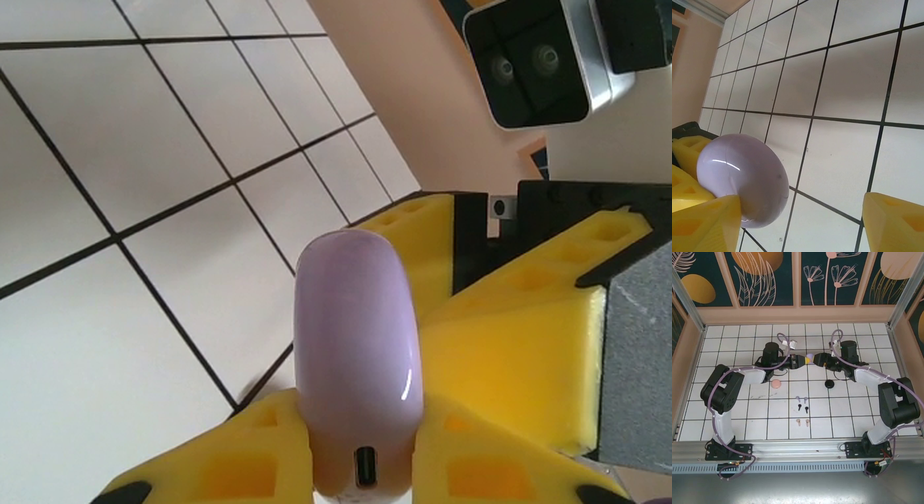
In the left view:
Compute the depth of the point at column 367, row 234 in camera coordinates. Roughly is fine.
=> The point at column 367, row 234 has a depth from the camera of 9 cm.
Along the viewing direction, how far away is the case located at column 357, row 352? Roughly is fine.
=> In this image, the depth of the case located at column 357, row 352 is roughly 8 cm.
Let me know the depth of the point at column 122, row 259. Roughly is fine.
=> From where the picture was taken, the point at column 122, row 259 is about 24 cm away.
Judging from the image, how far is the case located at column 357, row 352 from the point at column 122, row 259? Roughly is fine.
=> Taking depth into account, the case located at column 357, row 352 and the point at column 122, row 259 are 19 cm apart.
In terms of distance from the camera, does the point at column 398, row 266 exceed the point at column 415, row 111? (Y/N)
=> N
What's the distance from my viewpoint to the point at column 473, row 71? Roughly is fine.
=> Looking through the camera, the point at column 473, row 71 is about 59 cm away.
